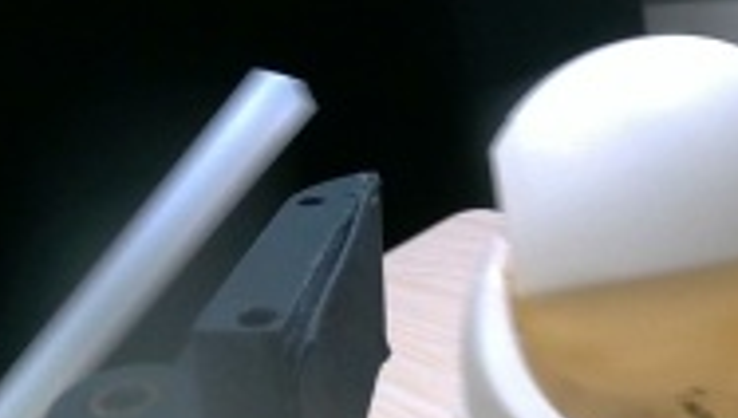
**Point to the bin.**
(653, 404)

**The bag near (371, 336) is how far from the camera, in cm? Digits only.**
not visible

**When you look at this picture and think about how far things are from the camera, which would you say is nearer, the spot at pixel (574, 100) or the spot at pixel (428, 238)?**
spot at pixel (574, 100)

